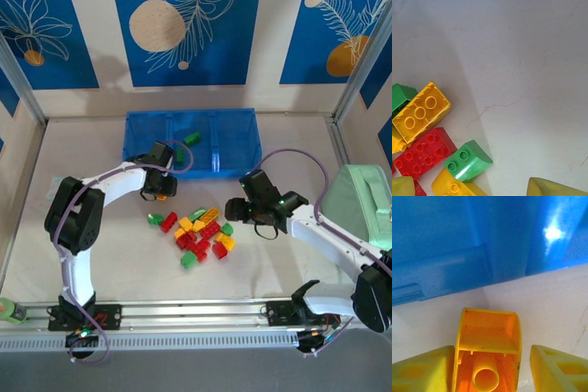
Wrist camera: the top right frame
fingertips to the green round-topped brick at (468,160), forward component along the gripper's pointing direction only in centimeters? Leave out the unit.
7.0

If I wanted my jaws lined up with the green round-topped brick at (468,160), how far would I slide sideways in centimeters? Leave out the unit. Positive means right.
-0.2

